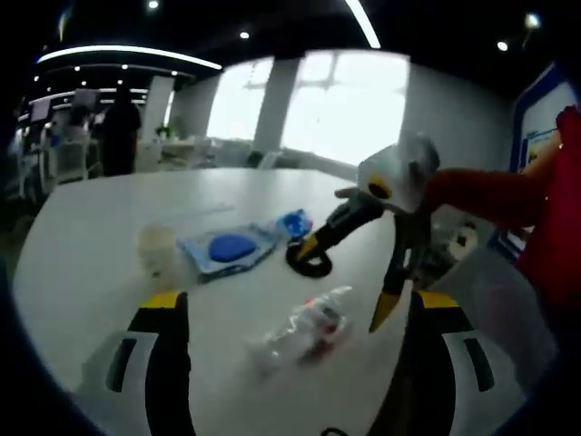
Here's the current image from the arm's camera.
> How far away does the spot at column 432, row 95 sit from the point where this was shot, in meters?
Close to 1.608 meters.
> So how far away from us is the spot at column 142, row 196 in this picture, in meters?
About 0.503 meters from the camera.
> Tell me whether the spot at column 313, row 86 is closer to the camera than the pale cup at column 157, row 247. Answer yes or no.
no
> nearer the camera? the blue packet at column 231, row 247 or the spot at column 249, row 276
The nearer one is the spot at column 249, row 276.
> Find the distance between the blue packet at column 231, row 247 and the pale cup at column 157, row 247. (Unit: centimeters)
Approximately 17.6 centimeters.
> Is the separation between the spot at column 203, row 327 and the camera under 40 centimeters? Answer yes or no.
yes
